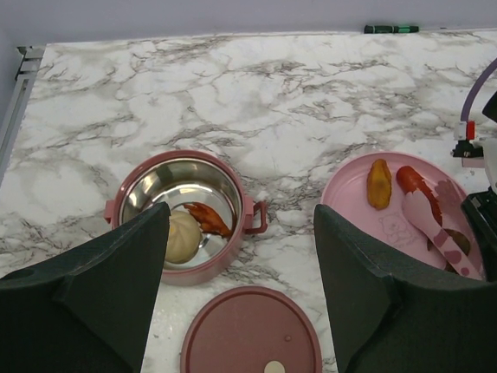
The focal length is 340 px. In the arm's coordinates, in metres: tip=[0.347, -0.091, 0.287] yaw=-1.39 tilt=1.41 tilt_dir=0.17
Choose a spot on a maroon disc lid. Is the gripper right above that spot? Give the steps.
Maroon disc lid: pixel (250, 330)
Spot straight below the gripper: (244, 308)
Gap right in the picture ~ 0.007 m
Gap up in the picture ~ -0.021 m
Picture right, in the arm's axes = (cos(yaw), sin(yaw)) = (cos(-1.39), sin(-1.39)) = (0.180, -0.984)
Picture up, in the arm's axes = (-sin(yaw), cos(yaw)) = (0.984, 0.180)
Move = gap right * picture right + gap up * picture up = 0.007 * (0.180, -0.984) + (-0.021) * (0.984, 0.180) = (-0.019, -0.011) m
Target = tip + move = (0.347, -0.091) + (-0.019, -0.011) = (0.328, -0.102) m
Distance to move = sqrt((-0.019)**2 + (-0.011)**2) = 0.022 m
Lined up (within 0.02 m)? 0.022 >= 0.02, so no
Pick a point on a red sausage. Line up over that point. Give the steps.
Red sausage: pixel (410, 181)
Spot straight below the gripper: (244, 308)
Gap right in the picture ~ 0.212 m
Gap up in the picture ~ 0.148 m
Picture right, in the arm's axes = (cos(yaw), sin(yaw)) = (cos(-1.39), sin(-1.39)) = (0.180, -0.984)
Picture up, in the arm's axes = (-sin(yaw), cos(yaw)) = (0.984, 0.180)
Move = gap right * picture right + gap up * picture up = 0.212 * (0.180, -0.984) + 0.148 * (0.984, 0.180) = (0.184, -0.182) m
Target = tip + move = (0.347, -0.091) + (0.184, -0.182) = (0.531, -0.273) m
Distance to move = sqrt(0.184**2 + (-0.182)**2) = 0.259 m
Lined up to begin with (within 0.02 m)? 0.259 >= 0.02, so no
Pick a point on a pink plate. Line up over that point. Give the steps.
Pink plate: pixel (345, 194)
Spot straight below the gripper: (244, 308)
Gap right in the picture ~ 0.132 m
Gap up in the picture ~ 0.143 m
Picture right, in the arm's axes = (cos(yaw), sin(yaw)) = (cos(-1.39), sin(-1.39)) = (0.180, -0.984)
Picture up, in the arm's axes = (-sin(yaw), cos(yaw)) = (0.984, 0.180)
Move = gap right * picture right + gap up * picture up = 0.132 * (0.180, -0.984) + 0.143 * (0.984, 0.180) = (0.164, -0.104) m
Target = tip + move = (0.347, -0.091) + (0.164, -0.104) = (0.511, -0.195) m
Distance to move = sqrt(0.164**2 + (-0.104)**2) = 0.194 m
Lined up to begin with (within 0.02 m)? 0.194 >= 0.02, so no
